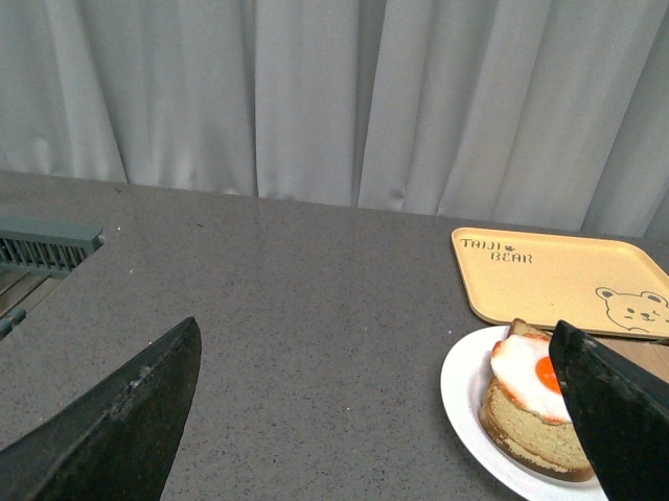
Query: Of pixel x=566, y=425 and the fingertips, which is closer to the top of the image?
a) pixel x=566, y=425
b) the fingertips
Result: b) the fingertips
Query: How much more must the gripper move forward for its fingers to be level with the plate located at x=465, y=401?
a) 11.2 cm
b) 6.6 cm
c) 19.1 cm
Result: c) 19.1 cm
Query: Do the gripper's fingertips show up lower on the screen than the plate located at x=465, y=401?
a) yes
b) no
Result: b) no
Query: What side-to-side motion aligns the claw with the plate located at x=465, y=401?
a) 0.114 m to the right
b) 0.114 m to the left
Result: a) 0.114 m to the right
